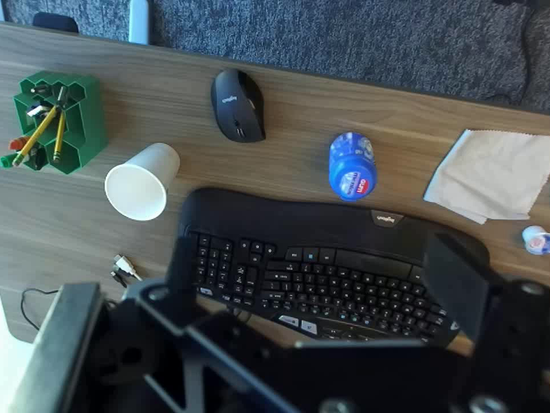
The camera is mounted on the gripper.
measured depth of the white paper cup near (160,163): 22.9in.
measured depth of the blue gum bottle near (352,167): 19.5in.
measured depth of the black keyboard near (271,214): 25.2in.
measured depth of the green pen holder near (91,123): 24.0in.
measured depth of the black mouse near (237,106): 21.6in.
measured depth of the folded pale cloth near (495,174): 21.7in.
